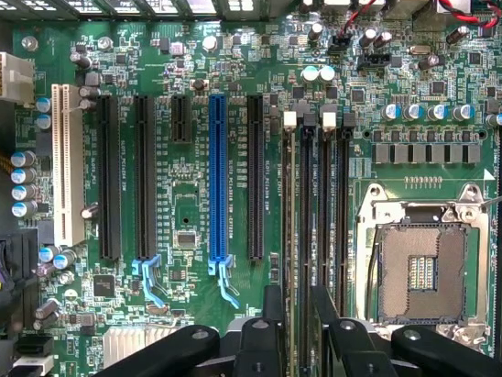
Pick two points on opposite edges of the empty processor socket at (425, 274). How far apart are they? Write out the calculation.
Real span ~ 5.1 cm
Endpoints: (379, 273), (465, 275)
Apparent span = sqrt((465 - 379)**2 + (275 - 273)**2) = 86 px
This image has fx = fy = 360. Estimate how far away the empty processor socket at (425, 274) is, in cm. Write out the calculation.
Depth = focal length * real span / apparent span = 360 * 5.1 / 86 = 21.3 cm
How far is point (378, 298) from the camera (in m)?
0.207
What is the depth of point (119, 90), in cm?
20.3
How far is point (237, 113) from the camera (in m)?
0.205
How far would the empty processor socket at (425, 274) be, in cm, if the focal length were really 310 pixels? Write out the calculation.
Depth = focal length * real span / apparent span = 310 * 5.1 / 86 = 18.4 cm
